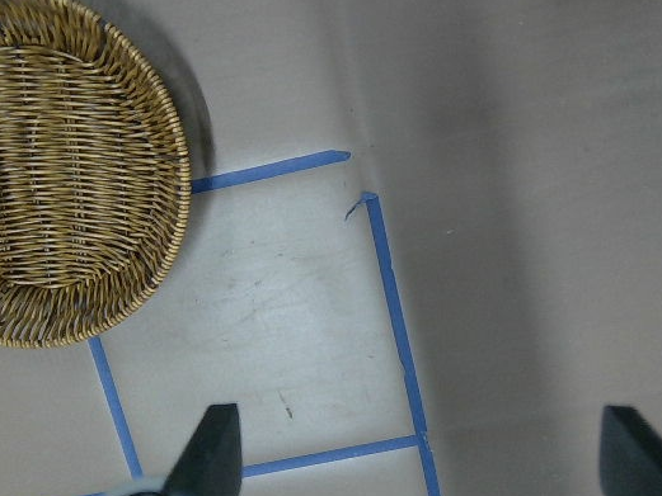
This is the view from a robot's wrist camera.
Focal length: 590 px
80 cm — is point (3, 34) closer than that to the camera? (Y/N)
Y
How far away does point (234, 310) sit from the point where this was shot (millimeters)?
451 mm
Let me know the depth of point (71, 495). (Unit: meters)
0.49 m
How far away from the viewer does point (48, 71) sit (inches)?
16 in
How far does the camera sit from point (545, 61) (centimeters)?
40 cm
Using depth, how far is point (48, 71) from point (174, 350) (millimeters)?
219 mm
